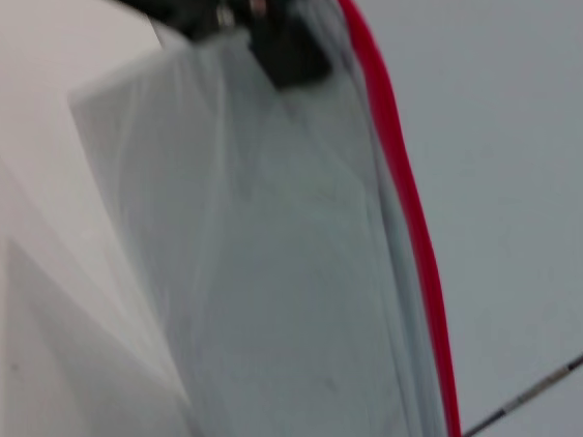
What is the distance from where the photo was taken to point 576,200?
34.5cm

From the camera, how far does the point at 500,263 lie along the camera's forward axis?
0.343m

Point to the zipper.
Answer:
(408,198)

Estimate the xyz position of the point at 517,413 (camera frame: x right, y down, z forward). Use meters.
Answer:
(0.123, 0.106, 0.343)

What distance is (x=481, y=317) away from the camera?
34.4 centimetres

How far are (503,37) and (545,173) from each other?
0.077 m

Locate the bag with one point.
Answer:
(279, 251)

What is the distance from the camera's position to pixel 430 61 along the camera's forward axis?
33.3cm

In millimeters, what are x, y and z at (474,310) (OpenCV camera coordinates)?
(100, 50, 343)

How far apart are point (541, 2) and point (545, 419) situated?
0.227 metres

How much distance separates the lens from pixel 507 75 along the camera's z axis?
337 millimetres

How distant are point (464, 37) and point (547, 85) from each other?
0.053m

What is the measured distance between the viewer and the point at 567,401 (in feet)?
1.127

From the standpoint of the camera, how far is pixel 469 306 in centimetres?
34.2

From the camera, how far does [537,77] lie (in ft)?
1.111

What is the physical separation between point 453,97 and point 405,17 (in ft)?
0.163
